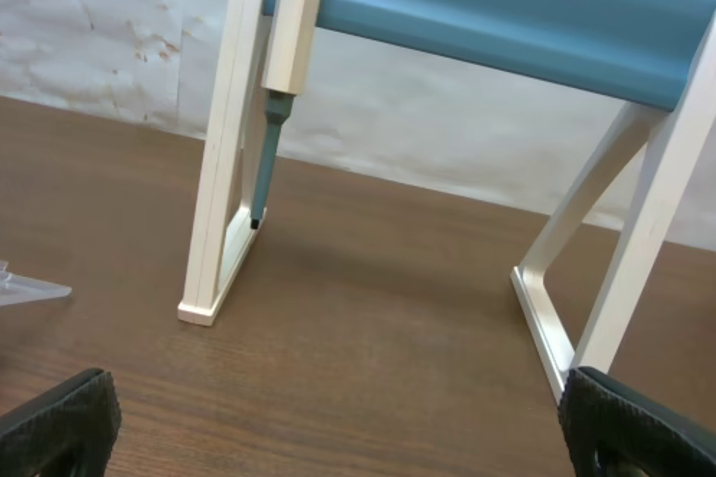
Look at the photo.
Euclidean distance to the white leg at (679,133) from fingertips	30 cm
